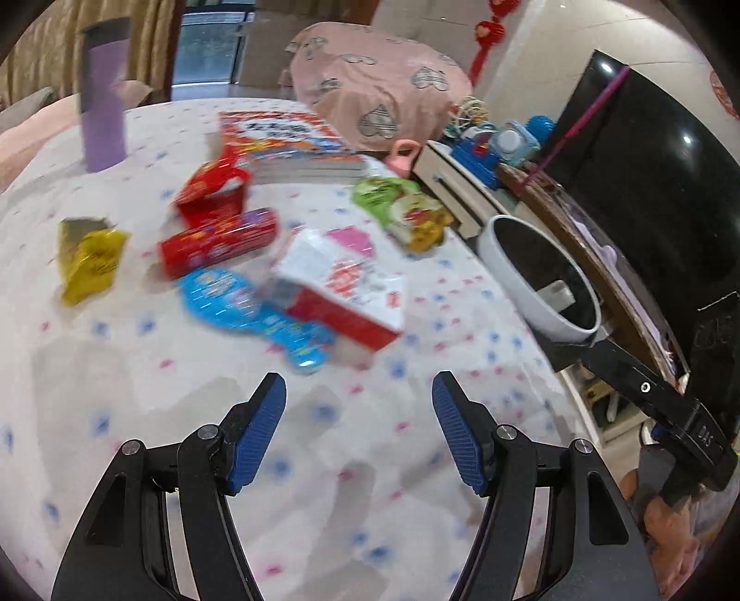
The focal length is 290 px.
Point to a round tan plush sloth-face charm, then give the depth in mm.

This image doesn't seem to have a round tan plush sloth-face charm in it.

Depth reading at the surface at (499, 289)? I need it in mm.

265 mm.

